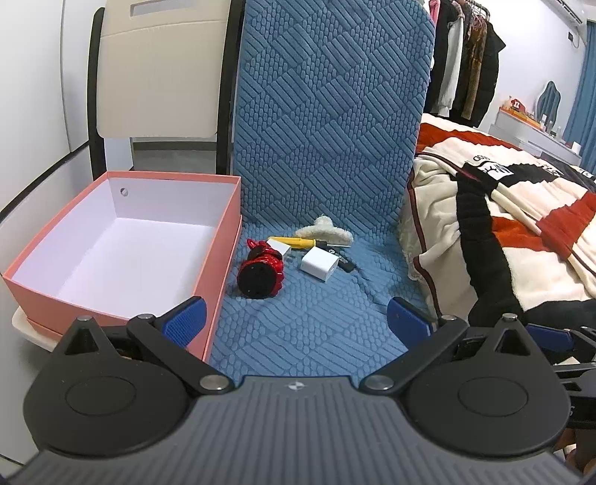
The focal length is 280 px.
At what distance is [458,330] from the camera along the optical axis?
83 millimetres

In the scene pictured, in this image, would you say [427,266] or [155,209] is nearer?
[427,266]

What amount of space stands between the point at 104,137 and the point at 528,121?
266.4cm

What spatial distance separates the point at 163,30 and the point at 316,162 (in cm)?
40.9

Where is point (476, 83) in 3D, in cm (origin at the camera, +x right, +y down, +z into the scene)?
(109.0, -93.3, 129.5)

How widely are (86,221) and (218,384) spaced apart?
54.8 centimetres

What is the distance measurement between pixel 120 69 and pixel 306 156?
0.433 m

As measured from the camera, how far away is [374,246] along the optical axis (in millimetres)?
579

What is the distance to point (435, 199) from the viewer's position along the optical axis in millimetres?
488

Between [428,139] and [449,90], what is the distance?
3.538 ft

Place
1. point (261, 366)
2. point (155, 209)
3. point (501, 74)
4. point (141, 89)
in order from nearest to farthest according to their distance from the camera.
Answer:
point (261, 366), point (141, 89), point (155, 209), point (501, 74)

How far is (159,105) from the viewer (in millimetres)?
465

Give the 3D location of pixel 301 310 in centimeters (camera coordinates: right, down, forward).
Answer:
(0.4, 11.4, 42.7)

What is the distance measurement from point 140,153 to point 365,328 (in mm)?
1939

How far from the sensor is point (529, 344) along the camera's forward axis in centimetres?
6.7

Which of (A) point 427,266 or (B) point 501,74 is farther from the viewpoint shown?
(B) point 501,74

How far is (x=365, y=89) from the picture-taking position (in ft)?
1.508

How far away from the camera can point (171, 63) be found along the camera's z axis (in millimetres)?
423

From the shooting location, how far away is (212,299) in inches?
13.72

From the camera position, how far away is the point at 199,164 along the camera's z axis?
5.700ft

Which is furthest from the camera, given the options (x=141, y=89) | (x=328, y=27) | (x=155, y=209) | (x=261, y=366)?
(x=155, y=209)

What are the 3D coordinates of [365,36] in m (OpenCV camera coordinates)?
(0.118, -0.355, 0.404)

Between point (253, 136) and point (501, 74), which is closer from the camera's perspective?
point (253, 136)
